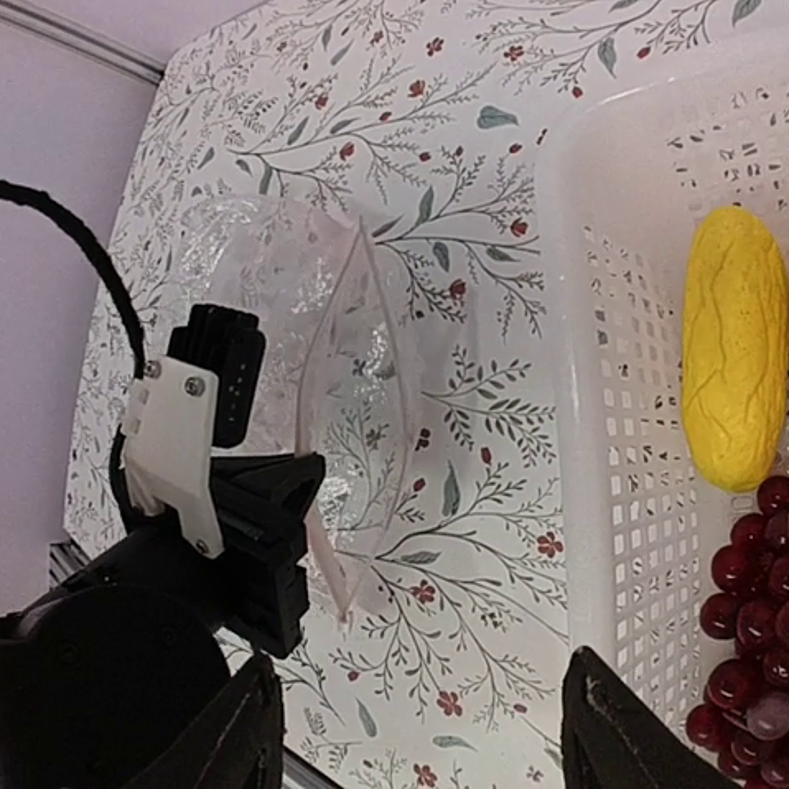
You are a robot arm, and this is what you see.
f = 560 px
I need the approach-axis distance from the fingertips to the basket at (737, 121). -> 15.1 centimeters
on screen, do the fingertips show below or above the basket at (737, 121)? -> Below
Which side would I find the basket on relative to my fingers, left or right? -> Right
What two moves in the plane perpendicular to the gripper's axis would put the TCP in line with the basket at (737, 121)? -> Right 13.2 centimeters; up 10.8 centimeters
